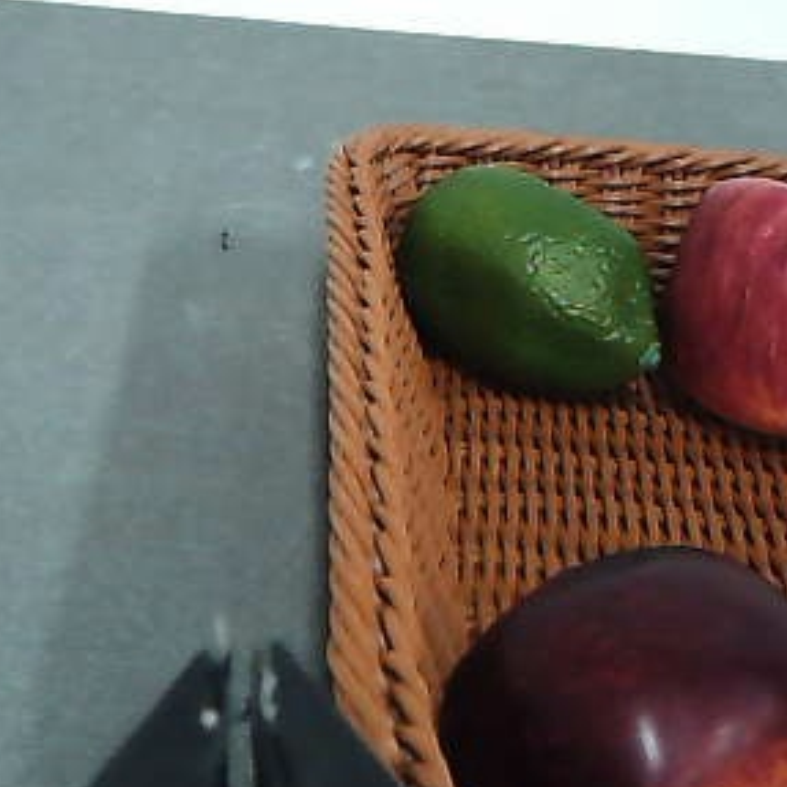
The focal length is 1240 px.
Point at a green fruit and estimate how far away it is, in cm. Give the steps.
Position in the image: (527, 289)
Opposite edges: (406, 225), (659, 351)
Size in pixels = sqrt((659 - 406)^2 + (351 - 225)^2) = 283 px
Actual size: about 8.1 cm
Distance = focal length * actual size / size in pixels = 1240 * 8.1 / 283 = 35.5 cm
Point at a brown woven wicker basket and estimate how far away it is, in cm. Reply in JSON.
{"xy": [473, 489], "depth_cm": 33.2}
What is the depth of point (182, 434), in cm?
36.4
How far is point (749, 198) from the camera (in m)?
0.342
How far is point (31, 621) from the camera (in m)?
0.296
